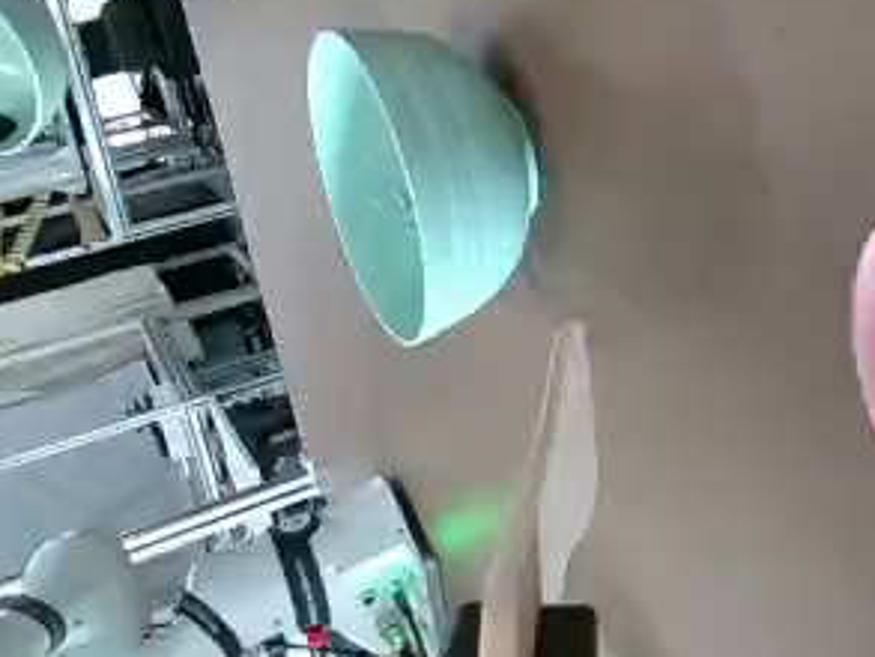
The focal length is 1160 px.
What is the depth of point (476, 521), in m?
1.065
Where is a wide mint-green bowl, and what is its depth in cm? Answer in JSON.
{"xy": [425, 153], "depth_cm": 61.9}
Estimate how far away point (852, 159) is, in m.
0.437
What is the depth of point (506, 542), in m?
0.172
